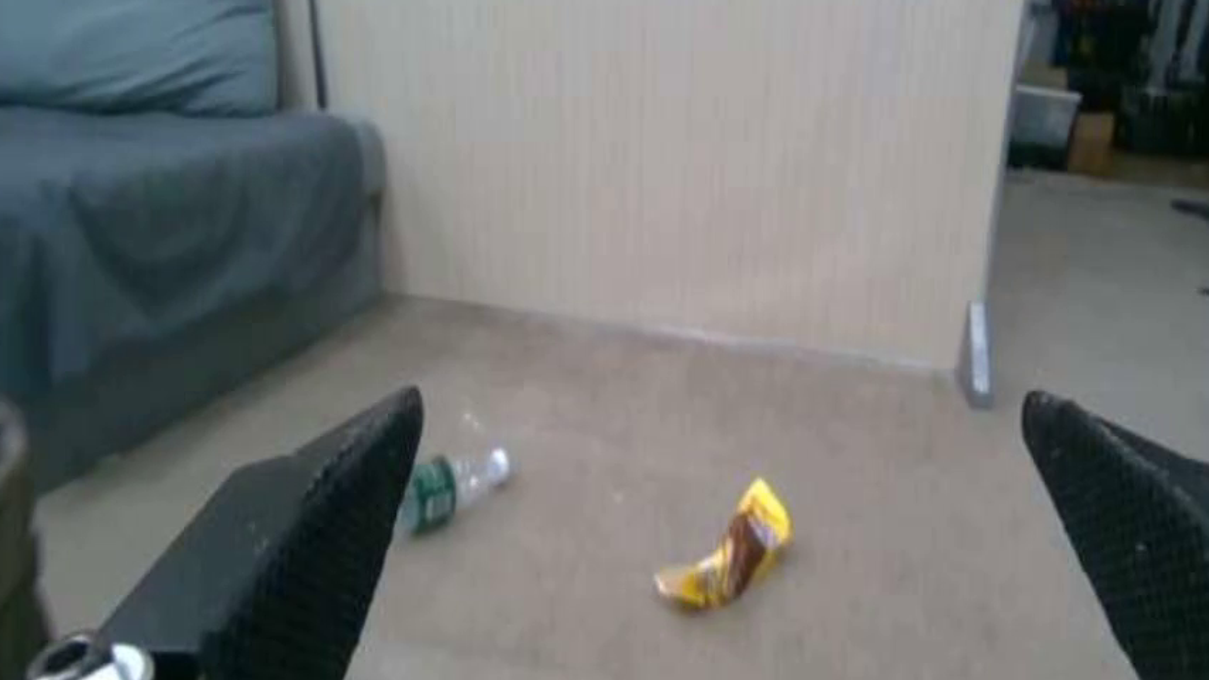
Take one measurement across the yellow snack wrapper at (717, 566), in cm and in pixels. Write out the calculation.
Actual size: about 16.5 cm
Opposite edges: (678, 603), (782, 506)
Size in the image = sqrt((782 - 678)^2 + (603 - 506)^2) = 142 px
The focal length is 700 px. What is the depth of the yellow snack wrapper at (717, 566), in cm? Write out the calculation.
Depth = focal length * actual size / size in the image = 700 * 16.5 / 142 = 81.3 cm
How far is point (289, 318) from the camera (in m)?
1.286
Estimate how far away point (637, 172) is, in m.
1.421
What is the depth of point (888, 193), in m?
1.328
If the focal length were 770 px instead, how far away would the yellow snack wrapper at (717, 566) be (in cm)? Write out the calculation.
Depth = focal length * actual size / size in the image = 770 * 16.5 / 142 = 89.5 cm
